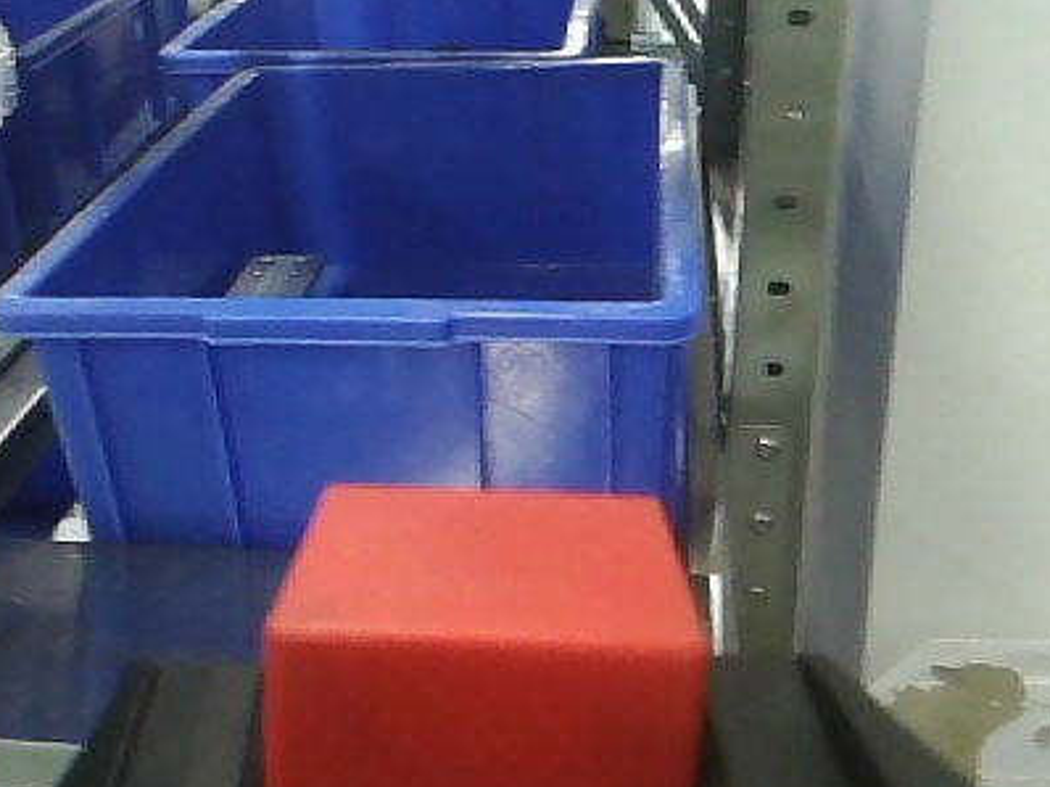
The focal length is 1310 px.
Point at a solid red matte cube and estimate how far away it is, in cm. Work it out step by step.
Pixel: (489, 656)
Edges: (264, 735), (696, 760)
Apparent size = sqrt((696 - 264)^2 + (760 - 735)^2) = 433 px
Physical size ≈ 3.2 cm
Distance from the camera = focal length * physical size / apparent size = 1310 * 3.2 / 433 = 9.7 cm
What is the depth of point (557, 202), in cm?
101.5
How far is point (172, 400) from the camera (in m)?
0.650
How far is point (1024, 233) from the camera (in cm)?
79.0
